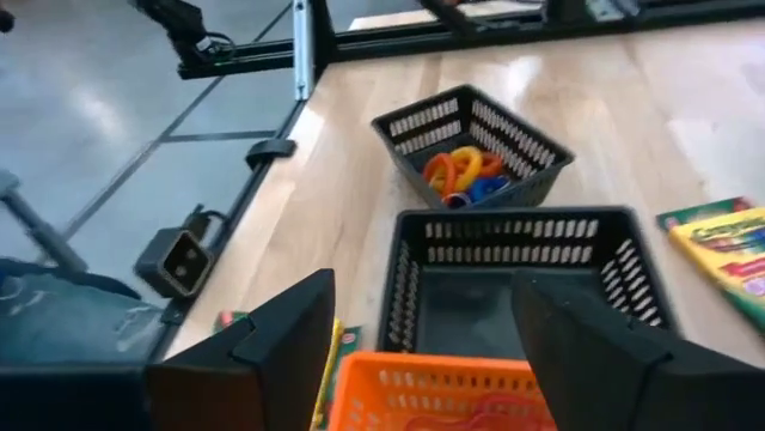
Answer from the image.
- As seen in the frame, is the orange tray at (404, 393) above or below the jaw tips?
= below
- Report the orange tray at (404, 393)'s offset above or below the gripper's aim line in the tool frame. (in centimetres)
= down: 11.9
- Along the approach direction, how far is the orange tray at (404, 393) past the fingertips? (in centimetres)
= 7.9
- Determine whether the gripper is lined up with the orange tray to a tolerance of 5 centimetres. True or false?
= false
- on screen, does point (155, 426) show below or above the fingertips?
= below
